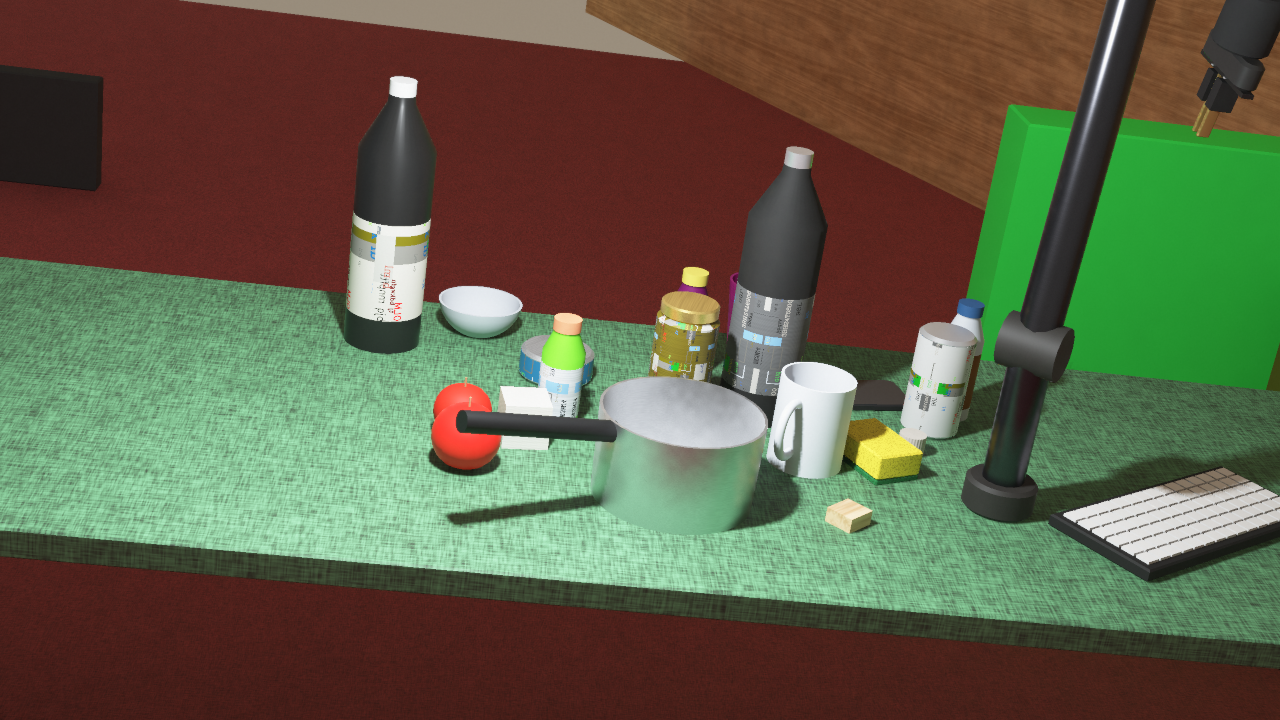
The distance from the camera to the bottle at pixel 563,365 is 1.9 metres.
Seen from the camera, the spot at pixel 388,295 lies at a depth of 2.0 metres.
The photo places the spot at pixel 635,437 at a depth of 1.7 metres.
